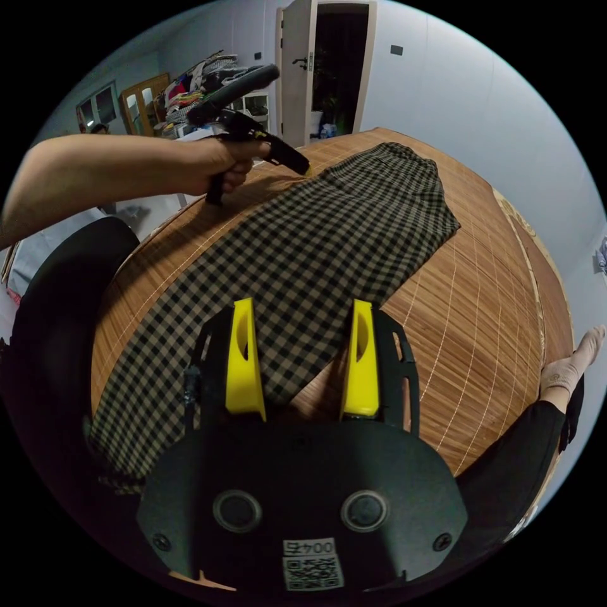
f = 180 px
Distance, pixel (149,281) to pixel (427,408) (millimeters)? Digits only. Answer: 402
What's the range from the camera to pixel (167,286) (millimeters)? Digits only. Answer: 198
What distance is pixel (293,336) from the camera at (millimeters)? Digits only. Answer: 172
